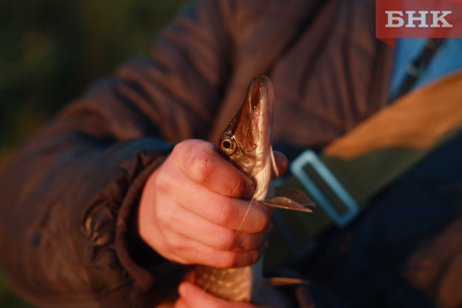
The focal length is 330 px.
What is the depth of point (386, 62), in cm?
25.3
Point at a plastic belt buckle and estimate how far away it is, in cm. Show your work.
Pixel: (331, 185)
Opposite edges: (298, 156), (351, 221)
Span in pixels = √((351 - 298)² + (221 - 156)²) = 84 px
True span ≈ 6.2 cm
Distance = focal length · true span / span in pixels = 330 · 6.2 / 84 = 24.4 cm
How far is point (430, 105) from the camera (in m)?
0.249
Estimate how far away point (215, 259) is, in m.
0.139
